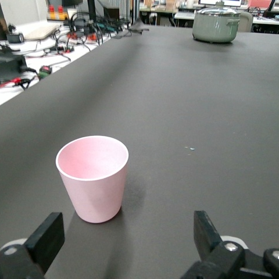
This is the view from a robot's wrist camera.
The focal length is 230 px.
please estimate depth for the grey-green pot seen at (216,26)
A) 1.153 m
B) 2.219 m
A
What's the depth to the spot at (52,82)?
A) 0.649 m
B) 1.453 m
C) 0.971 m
A
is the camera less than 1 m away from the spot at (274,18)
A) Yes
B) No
B
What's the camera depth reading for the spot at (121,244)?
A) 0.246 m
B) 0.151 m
A
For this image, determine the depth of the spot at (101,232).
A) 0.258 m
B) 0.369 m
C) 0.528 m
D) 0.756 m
A
